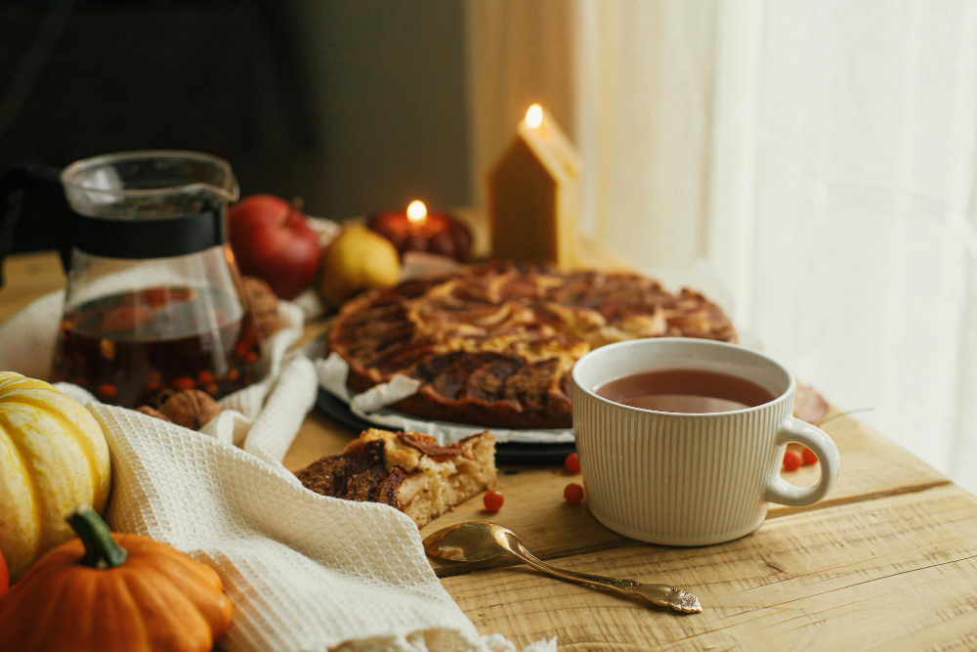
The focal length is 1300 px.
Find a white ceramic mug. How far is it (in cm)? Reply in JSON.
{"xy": [690, 447], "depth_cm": 58.3}
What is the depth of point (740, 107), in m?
1.067
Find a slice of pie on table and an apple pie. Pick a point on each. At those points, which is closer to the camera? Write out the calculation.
Slice of pie on table: pixel (406, 471), depth ≈ 63.5 cm
Apple pie: pixel (505, 338), depth ≈ 78.1 cm
Depths: 63.5 < 78.1
Closer: slice of pie on table
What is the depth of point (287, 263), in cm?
93.0
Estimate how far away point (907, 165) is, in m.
0.856
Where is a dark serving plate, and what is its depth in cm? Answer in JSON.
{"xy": [501, 450], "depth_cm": 69.7}
